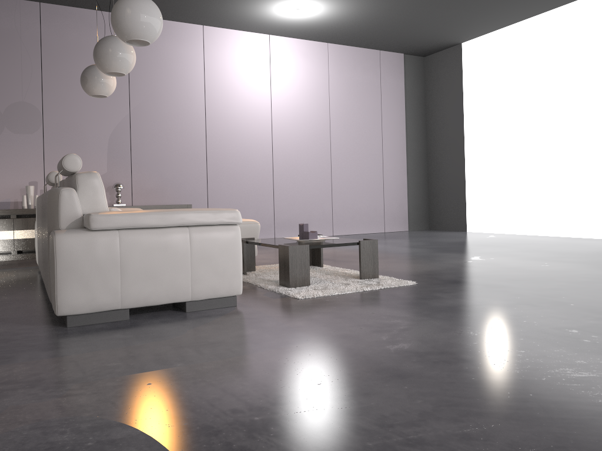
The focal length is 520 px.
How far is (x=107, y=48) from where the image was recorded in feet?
12.5

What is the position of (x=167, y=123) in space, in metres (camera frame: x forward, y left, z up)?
(6.88, 1.76, 1.02)

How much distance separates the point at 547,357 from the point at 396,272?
2.18 m

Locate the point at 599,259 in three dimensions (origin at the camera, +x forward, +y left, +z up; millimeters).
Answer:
(4398, -2520, -508)

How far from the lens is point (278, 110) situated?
25.1 feet

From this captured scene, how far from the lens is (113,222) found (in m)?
2.52

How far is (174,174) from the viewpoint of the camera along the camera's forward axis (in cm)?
691

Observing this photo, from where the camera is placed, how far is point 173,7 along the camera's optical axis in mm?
6440

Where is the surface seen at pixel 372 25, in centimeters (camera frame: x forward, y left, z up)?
(732, -100, 245)

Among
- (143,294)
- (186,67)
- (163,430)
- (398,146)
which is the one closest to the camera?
(163,430)

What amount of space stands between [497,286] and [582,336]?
1189 millimetres

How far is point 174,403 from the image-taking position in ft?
4.87

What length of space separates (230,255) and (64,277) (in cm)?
81

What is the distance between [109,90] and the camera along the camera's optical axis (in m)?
4.69

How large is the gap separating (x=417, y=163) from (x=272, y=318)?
6.85 m

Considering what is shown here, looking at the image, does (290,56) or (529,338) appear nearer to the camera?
(529,338)

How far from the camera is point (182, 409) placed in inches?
56.6

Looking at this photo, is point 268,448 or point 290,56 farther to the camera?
point 290,56

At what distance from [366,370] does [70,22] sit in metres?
6.15

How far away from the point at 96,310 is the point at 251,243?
5.00 ft

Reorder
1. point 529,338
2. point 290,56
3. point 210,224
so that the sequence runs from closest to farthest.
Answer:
point 529,338 → point 210,224 → point 290,56

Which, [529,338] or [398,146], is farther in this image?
[398,146]

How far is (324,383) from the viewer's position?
1615 millimetres
